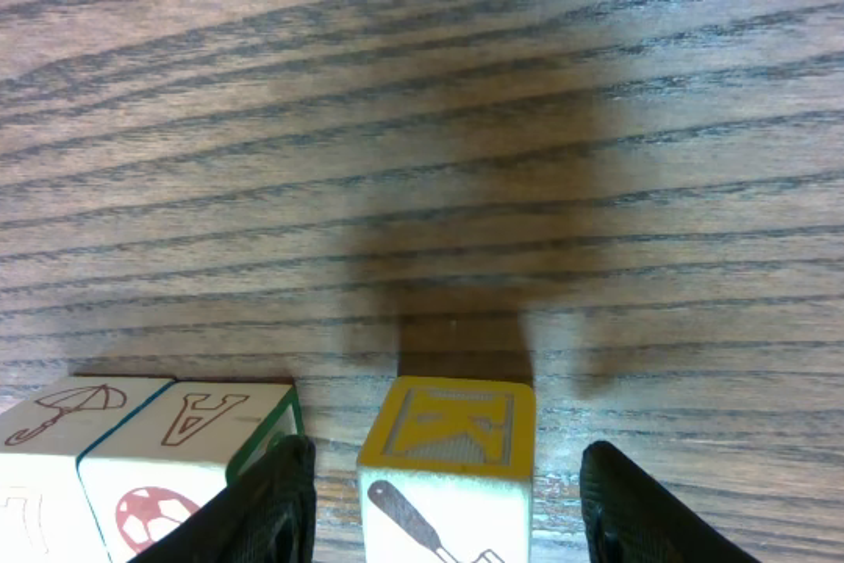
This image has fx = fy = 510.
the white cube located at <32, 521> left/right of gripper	left
